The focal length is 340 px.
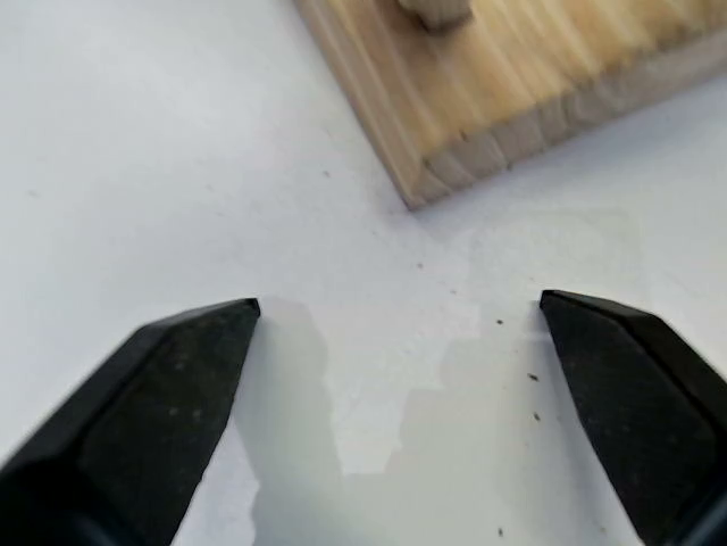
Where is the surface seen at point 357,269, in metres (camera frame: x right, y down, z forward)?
(-0.005, -0.007, 0.109)

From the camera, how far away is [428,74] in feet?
0.279

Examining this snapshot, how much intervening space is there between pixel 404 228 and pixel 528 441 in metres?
0.071

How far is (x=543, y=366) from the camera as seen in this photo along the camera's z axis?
0.324 ft

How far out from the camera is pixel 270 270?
110 millimetres

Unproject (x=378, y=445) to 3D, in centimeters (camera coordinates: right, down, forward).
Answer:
(0.1, 4.3, 9.6)

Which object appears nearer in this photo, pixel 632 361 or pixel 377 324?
pixel 632 361

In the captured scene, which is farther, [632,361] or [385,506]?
[385,506]

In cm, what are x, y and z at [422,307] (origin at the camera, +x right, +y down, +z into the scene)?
(1.5, 0.5, 10.5)

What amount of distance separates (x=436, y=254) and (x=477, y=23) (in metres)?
0.060

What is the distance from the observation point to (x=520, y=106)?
0.082 m

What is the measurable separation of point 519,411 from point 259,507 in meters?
0.076

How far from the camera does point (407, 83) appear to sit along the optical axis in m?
0.085

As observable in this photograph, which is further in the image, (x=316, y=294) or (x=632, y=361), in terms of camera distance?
(x=316, y=294)

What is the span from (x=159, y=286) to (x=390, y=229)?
0.077 metres

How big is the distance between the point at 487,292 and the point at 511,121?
47 millimetres

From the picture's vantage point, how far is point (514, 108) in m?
0.082

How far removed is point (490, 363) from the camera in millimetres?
100

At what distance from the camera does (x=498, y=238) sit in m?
0.108

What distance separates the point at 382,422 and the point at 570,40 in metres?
0.109

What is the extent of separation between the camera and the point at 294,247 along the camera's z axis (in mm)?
111
